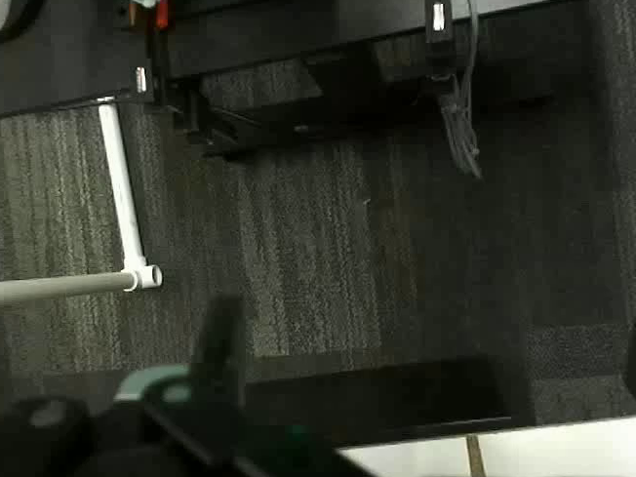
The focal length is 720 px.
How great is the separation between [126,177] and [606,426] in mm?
951

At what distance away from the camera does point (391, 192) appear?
128.3 centimetres

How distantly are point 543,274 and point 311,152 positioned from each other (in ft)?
1.51

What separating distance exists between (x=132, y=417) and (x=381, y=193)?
118.7 cm

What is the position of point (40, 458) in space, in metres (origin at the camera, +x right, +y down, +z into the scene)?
(-0.038, 0.030, 0.095)

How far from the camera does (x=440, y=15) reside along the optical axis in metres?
0.52

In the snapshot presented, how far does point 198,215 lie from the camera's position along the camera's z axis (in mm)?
1346

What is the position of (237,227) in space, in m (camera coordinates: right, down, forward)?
(-0.150, -0.020, 1.332)

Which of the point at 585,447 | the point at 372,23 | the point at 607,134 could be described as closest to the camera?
the point at 372,23

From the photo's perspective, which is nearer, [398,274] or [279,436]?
[279,436]

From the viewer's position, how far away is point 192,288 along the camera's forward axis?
134.5 cm

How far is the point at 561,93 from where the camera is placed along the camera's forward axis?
4.060ft

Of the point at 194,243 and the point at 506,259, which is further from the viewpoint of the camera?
the point at 194,243

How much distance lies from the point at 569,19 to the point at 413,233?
17.56 inches

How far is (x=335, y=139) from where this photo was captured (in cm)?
130.2

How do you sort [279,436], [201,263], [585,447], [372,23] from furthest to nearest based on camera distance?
[201,263] → [585,447] → [372,23] → [279,436]

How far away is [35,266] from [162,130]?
14.75 inches

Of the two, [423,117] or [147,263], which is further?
[147,263]

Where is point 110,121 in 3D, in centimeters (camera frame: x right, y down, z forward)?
(-39.5, -22.3, 136.6)

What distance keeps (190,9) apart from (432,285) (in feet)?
2.67

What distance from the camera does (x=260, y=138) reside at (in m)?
1.26

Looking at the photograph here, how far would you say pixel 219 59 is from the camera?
0.57 meters

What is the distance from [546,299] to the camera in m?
1.24
